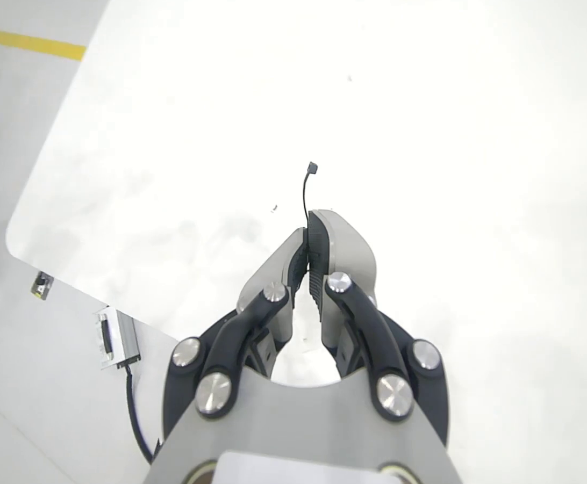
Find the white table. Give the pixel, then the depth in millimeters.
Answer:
[427,92], 280 millimeters

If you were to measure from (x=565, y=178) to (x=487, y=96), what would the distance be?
124 millimetres

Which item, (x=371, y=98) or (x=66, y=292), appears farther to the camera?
(x=66, y=292)

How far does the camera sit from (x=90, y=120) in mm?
439

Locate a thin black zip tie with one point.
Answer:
[312, 168]

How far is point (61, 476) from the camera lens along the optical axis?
1245mm

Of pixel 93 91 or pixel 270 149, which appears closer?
pixel 270 149

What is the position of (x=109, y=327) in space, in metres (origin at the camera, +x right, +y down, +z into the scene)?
(-0.794, 0.367, 1.132)

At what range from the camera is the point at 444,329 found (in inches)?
10.11

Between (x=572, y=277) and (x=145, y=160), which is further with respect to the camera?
(x=145, y=160)

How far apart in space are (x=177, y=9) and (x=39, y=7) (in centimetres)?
236.6

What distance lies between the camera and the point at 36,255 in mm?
436

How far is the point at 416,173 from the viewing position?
0.276 meters

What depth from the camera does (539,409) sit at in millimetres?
228

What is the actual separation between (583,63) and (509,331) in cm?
30.9

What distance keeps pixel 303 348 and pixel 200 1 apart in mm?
584

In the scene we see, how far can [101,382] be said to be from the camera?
1.214 metres

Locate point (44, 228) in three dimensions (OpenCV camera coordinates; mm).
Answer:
(-424, -27, 439)

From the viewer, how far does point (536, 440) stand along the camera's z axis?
0.228 m
